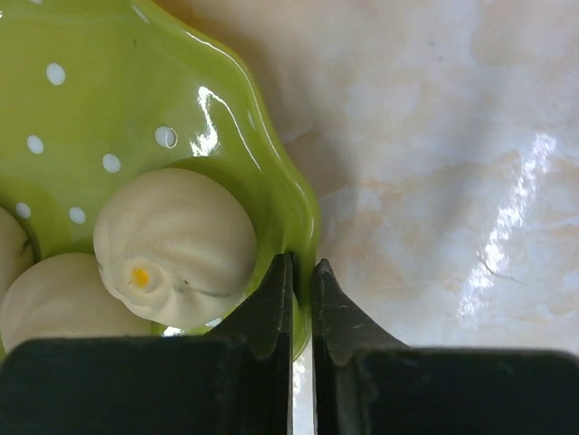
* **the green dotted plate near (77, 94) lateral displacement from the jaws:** Left: 3.5 in
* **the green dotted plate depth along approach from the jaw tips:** 2.1 in
